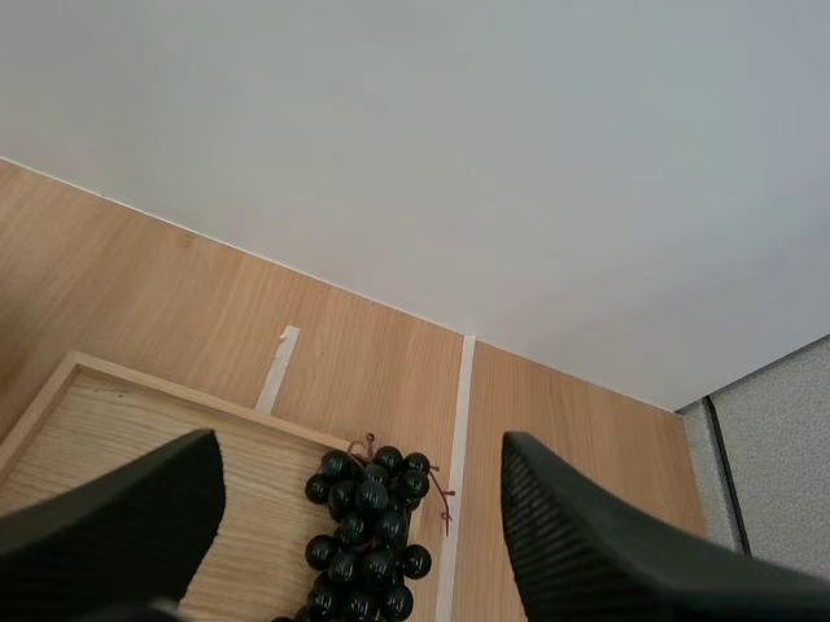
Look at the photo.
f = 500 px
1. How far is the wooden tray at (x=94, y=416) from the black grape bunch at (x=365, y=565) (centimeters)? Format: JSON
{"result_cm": 20.1}
